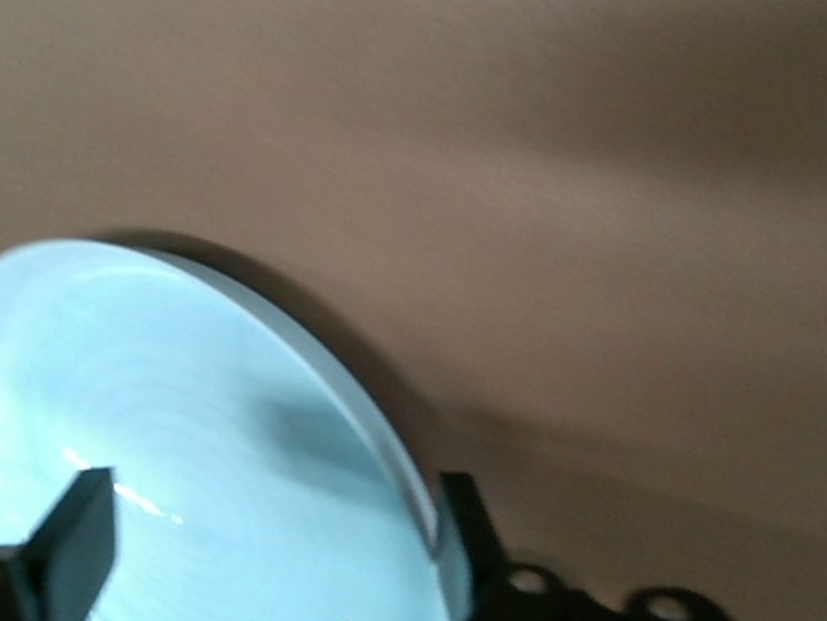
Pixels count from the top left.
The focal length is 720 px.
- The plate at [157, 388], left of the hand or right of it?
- The plate at [157, 388]? left.
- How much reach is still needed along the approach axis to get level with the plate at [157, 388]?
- Approx. 4.1 cm.
